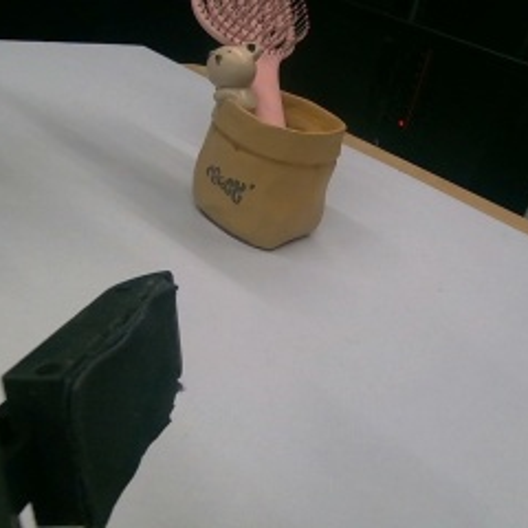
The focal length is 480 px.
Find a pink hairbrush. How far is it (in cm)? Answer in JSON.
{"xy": [269, 23], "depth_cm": 29.9}
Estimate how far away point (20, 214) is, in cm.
25.8
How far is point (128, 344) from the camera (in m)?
0.07
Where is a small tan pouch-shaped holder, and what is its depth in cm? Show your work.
Location: (262, 170)
Opposite edges: (201, 151), (327, 184)
Size in the image = √((327 - 201)² + (184 - 151)²) = 130 px
Actual size ≈ 7.7 cm
Distance = focal length × actual size / size in the image = 480 × 7.7 / 130 = 28.4 cm
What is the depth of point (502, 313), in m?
0.30
